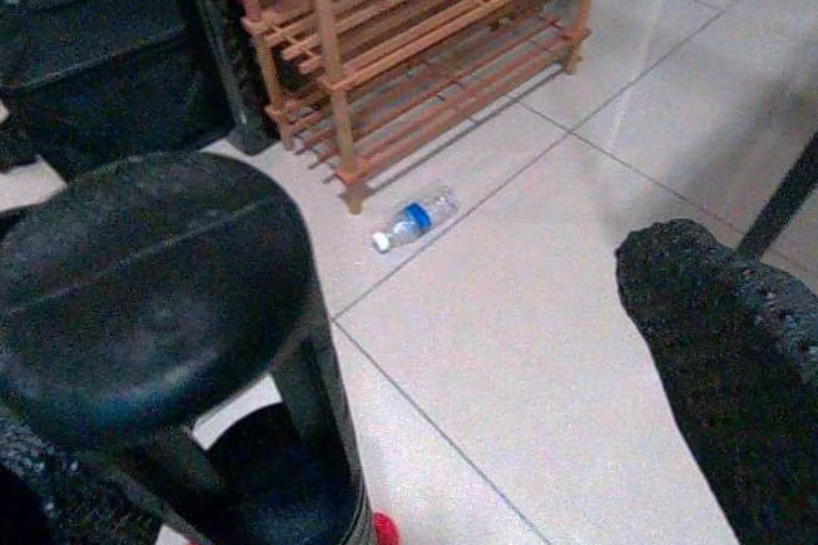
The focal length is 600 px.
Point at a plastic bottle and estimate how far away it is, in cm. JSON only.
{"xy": [437, 207], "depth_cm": 93.9}
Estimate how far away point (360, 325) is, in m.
0.84
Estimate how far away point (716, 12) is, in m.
1.20
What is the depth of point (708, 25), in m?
1.18
